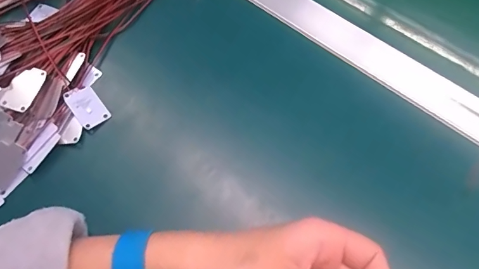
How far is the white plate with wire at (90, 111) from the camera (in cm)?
34.6
